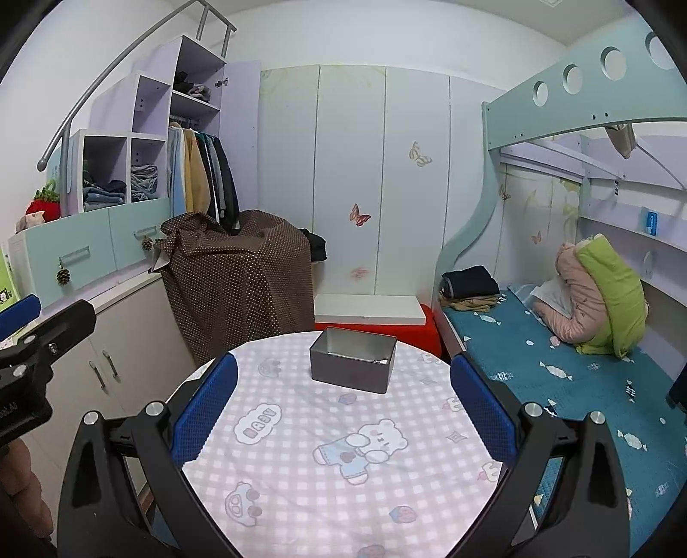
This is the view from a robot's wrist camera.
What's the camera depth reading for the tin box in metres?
0.431

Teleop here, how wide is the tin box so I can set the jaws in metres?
0.147

